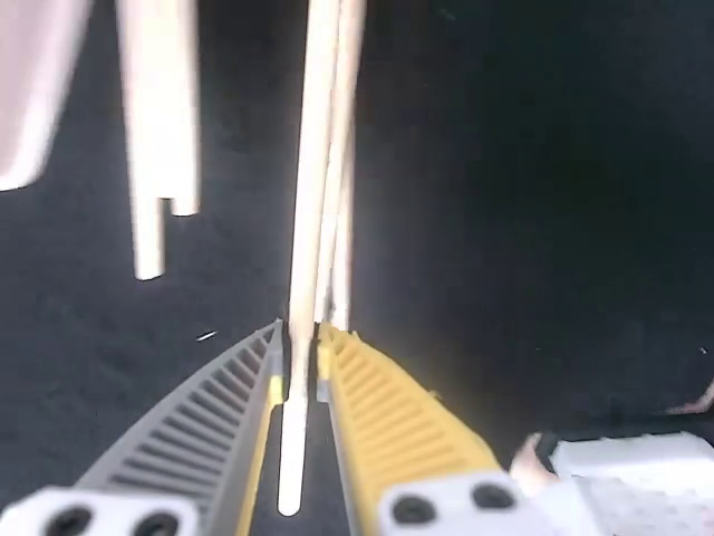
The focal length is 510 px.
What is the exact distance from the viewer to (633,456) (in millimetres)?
193

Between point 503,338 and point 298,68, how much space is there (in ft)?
0.414

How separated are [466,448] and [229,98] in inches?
5.88

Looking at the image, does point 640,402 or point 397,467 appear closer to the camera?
point 397,467

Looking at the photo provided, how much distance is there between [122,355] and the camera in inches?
8.74

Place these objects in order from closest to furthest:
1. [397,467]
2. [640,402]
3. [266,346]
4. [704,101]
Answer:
[397,467]
[266,346]
[704,101]
[640,402]

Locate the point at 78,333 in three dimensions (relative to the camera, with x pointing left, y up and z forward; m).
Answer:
(0.116, -0.032, 0.222)

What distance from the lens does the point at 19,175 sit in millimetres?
198

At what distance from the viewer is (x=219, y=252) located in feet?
0.670

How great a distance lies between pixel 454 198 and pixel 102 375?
6.70 inches

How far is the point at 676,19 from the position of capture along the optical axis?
6.27 inches

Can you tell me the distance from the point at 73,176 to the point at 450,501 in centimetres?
19.2

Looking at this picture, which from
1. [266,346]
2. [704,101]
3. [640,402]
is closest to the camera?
[266,346]

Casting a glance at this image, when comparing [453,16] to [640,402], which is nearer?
[453,16]

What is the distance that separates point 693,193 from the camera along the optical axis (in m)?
0.173

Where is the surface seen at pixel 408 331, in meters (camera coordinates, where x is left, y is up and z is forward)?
(-0.026, -0.028, 0.201)

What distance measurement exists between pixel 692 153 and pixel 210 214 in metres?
0.172

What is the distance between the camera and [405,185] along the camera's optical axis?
18.6 centimetres

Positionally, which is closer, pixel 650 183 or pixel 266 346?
pixel 266 346

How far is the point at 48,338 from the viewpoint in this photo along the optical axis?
0.225 meters

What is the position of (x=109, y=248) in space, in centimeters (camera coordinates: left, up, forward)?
(9.6, 0.5, 21.0)

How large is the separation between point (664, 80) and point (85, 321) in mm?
238

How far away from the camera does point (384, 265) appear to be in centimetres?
19.5
